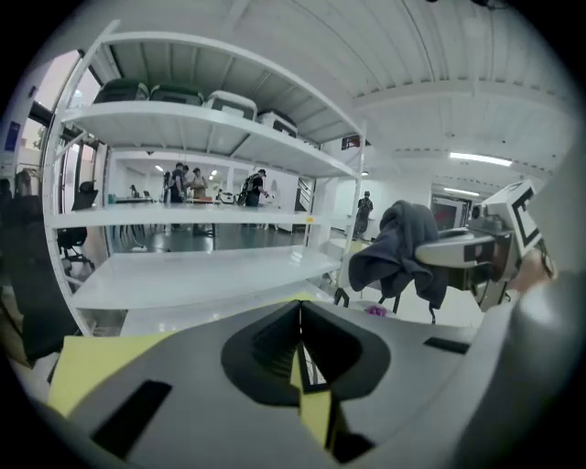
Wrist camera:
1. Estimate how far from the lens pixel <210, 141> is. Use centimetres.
Somewhere near 68.8 cm.
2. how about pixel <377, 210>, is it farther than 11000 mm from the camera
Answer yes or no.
No
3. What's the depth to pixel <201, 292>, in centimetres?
Maybe 58.1 cm.
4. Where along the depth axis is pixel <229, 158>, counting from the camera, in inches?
39.1 in or so.
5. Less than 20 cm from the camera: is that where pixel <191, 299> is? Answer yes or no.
No
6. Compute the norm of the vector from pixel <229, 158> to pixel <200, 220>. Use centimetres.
Approximately 76.1 cm.
